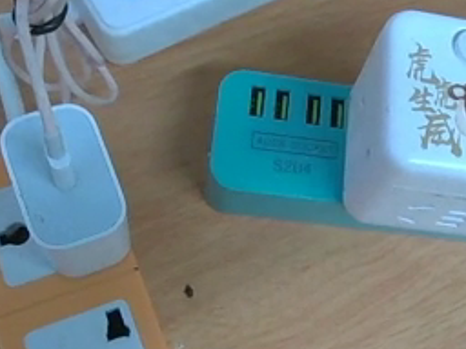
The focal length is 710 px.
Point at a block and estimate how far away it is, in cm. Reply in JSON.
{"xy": [450, 119], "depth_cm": 21.6}
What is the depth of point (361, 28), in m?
0.326
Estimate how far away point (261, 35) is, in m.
0.313
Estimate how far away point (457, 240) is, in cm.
30.3
